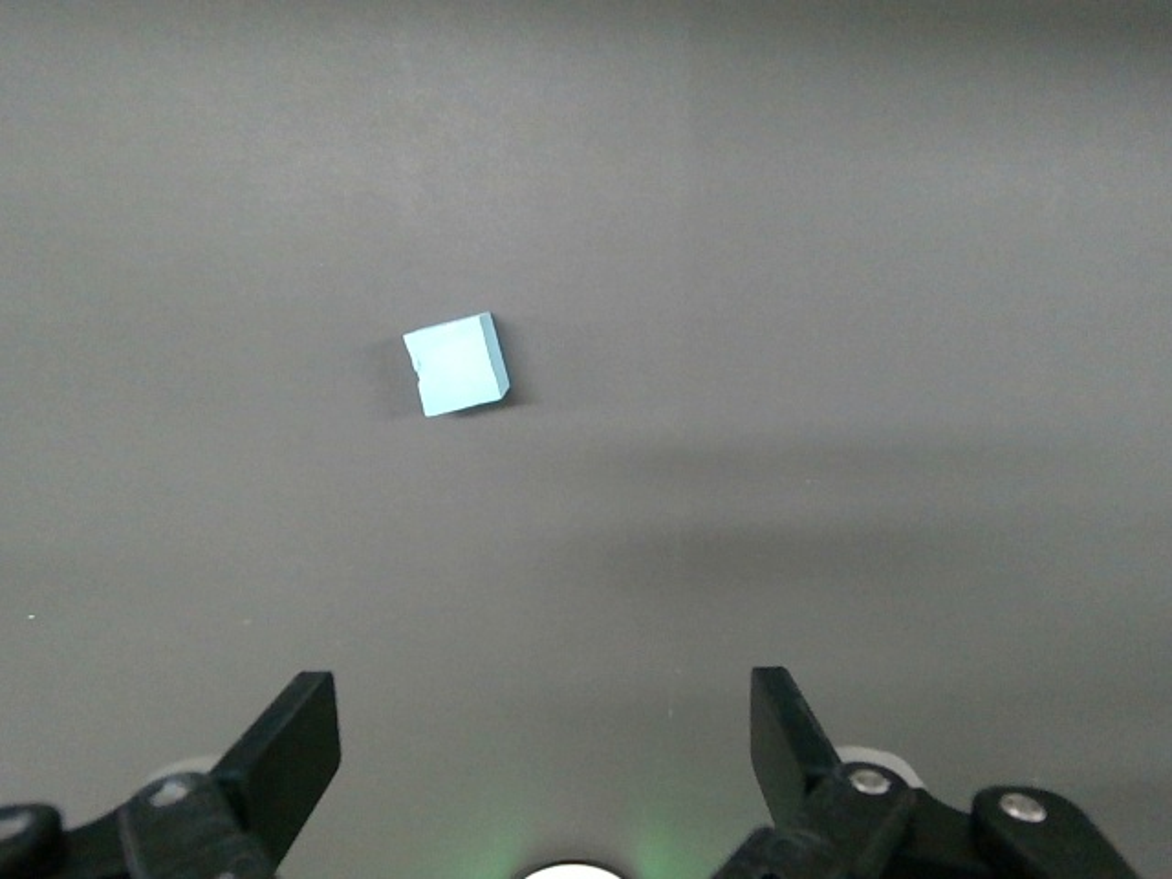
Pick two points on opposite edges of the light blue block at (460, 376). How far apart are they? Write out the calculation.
True size ≈ 6.4 cm
Edges: (446, 322), (469, 407)
Size in the image = √((469 - 446)² + (407 - 322)²) = 88 px
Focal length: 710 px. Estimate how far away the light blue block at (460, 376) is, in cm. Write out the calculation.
Distance = focal length × true size / size in the image = 710 × 6.4 / 88 = 51.6 cm
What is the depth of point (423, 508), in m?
0.602
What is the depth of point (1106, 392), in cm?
58.7
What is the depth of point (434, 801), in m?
0.670
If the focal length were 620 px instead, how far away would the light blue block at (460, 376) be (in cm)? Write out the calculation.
Distance = focal length × true size / size in the image = 620 × 6.4 / 88 = 45.1 cm
